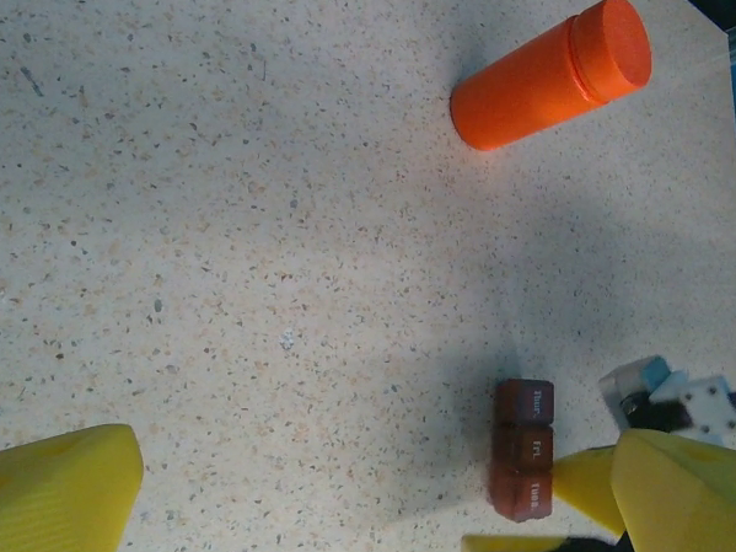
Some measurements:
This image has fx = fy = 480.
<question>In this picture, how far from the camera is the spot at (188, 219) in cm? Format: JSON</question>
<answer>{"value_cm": 22.1}</answer>
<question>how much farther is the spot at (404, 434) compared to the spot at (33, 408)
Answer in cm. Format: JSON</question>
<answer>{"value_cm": 9.6}</answer>
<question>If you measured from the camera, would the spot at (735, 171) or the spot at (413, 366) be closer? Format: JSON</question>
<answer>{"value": "spot at (413, 366)"}</answer>
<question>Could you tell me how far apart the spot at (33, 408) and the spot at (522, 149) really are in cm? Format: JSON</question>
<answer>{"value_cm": 34.3}</answer>
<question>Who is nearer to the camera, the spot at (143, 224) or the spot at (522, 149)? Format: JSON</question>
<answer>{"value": "spot at (143, 224)"}</answer>
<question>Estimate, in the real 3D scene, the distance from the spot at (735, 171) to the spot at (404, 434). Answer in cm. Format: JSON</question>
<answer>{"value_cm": 61.5}</answer>
